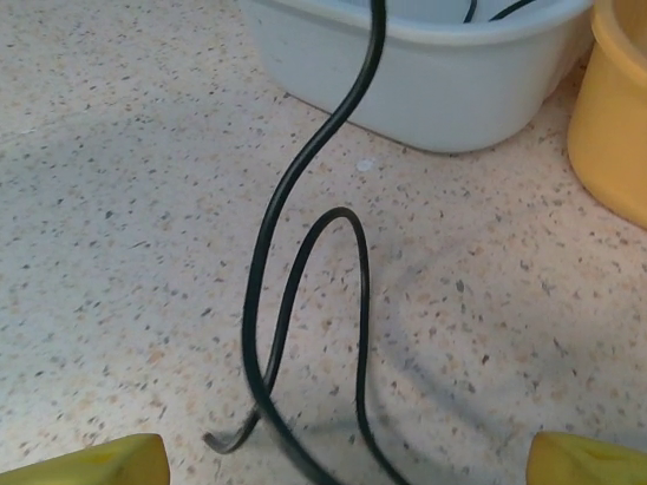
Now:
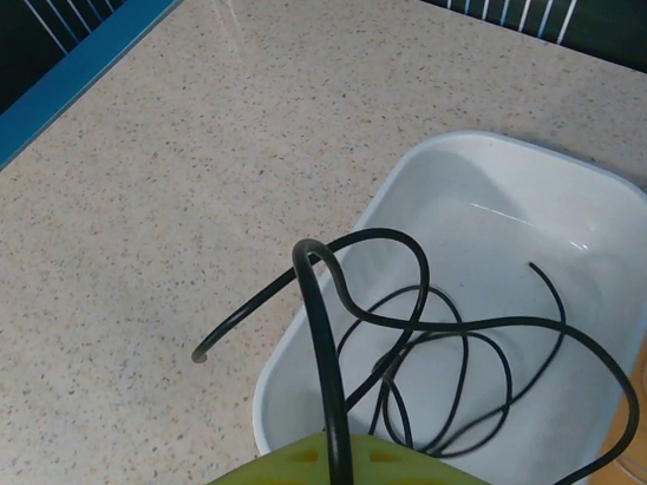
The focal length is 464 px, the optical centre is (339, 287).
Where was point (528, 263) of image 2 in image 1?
out of view
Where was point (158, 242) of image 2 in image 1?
out of view
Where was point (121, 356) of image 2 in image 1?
[76, 20]
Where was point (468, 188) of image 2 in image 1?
out of view
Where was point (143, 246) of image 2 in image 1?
out of view
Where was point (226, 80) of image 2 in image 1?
out of view
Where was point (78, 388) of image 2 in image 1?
[19, 42]
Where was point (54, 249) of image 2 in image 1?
out of view
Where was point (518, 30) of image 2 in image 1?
out of view
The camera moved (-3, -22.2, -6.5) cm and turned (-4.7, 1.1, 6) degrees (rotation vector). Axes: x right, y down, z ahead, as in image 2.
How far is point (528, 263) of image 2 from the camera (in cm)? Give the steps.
Match in image 1: out of view, so can't triangulate
Estimated depth ≈ 32.0 cm
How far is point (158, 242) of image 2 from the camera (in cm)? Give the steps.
Match in image 1: out of view, so can't triangulate
Estimated depth ≈ 37.0 cm
